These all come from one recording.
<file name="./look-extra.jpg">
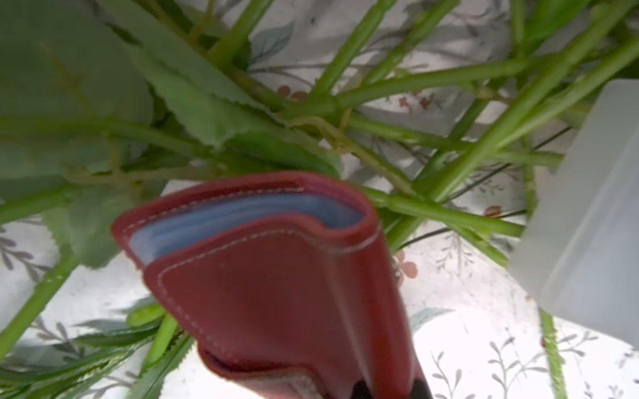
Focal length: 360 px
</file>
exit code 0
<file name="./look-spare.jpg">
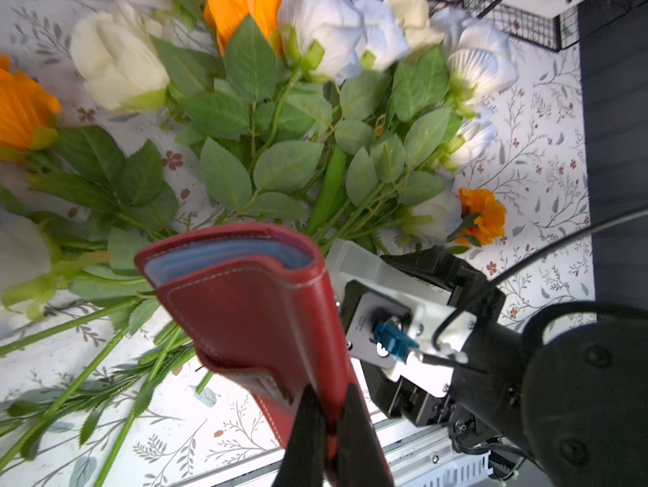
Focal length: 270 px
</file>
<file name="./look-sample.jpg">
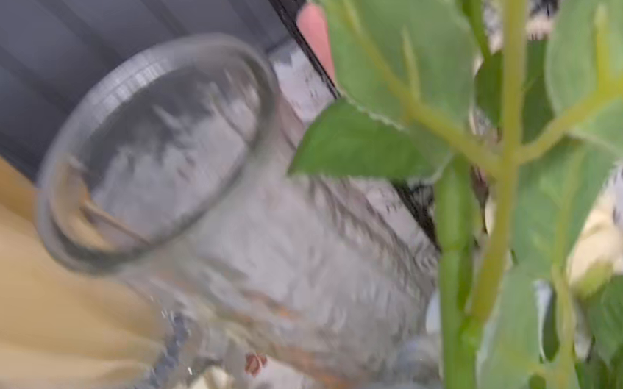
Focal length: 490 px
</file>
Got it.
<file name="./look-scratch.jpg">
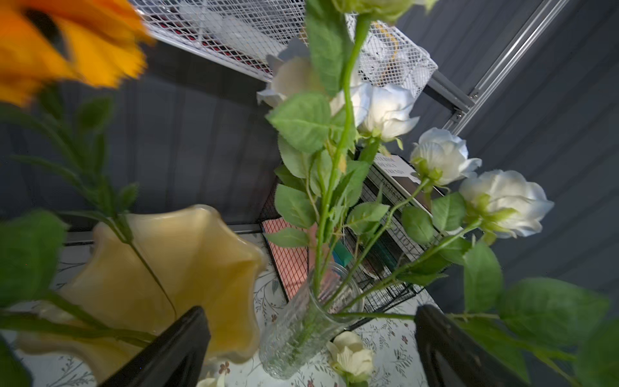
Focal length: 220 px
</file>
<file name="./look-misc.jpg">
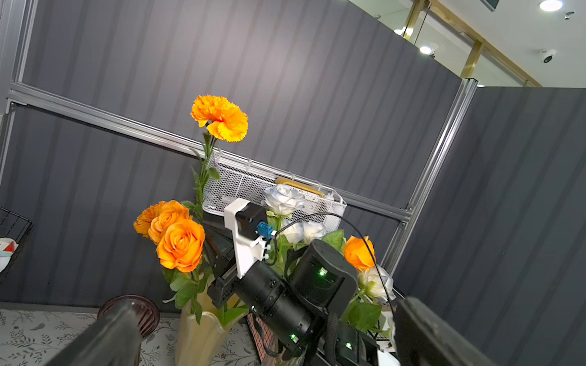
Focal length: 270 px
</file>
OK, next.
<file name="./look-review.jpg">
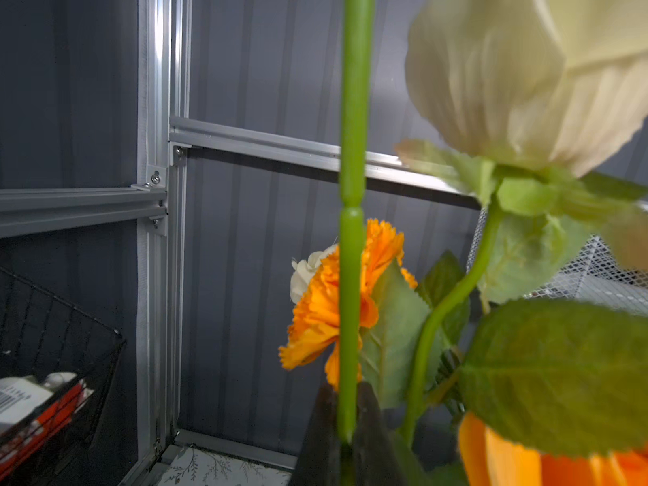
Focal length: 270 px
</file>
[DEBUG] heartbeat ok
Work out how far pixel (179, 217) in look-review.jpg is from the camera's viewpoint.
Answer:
16.2 inches
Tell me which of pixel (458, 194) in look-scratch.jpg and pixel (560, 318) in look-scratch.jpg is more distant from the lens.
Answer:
pixel (458, 194) in look-scratch.jpg
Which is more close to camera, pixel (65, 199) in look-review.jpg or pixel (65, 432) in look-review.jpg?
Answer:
pixel (65, 432) in look-review.jpg
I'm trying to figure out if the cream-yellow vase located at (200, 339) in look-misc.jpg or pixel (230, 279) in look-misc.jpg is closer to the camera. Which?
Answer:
pixel (230, 279) in look-misc.jpg
